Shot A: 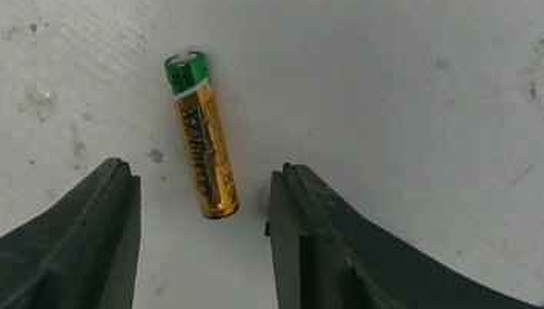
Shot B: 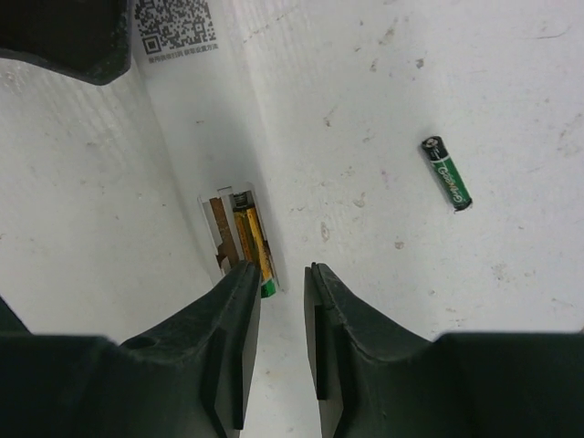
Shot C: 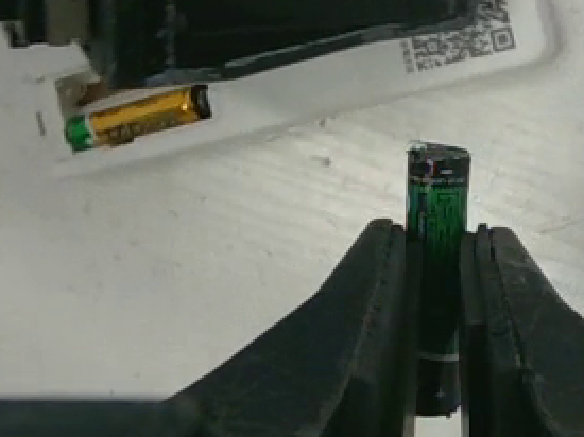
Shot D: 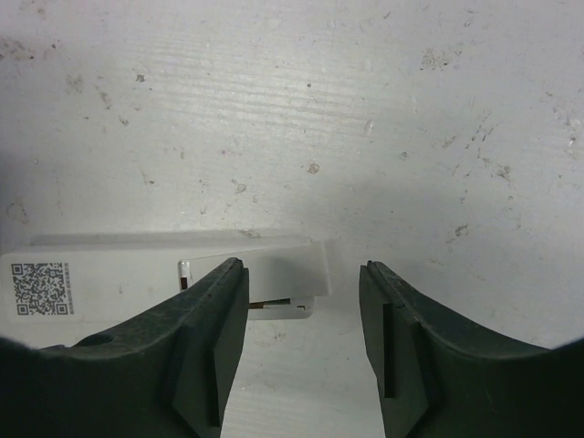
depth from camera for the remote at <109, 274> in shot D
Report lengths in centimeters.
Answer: 18.6 cm
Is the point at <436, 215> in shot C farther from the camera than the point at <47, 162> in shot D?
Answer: no
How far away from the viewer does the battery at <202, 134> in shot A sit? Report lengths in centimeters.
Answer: 16.5 cm
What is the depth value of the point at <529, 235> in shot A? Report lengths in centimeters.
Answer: 18.6 cm
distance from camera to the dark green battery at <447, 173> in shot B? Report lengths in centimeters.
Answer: 19.8 cm
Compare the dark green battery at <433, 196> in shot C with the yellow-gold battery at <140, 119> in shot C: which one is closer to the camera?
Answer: the dark green battery
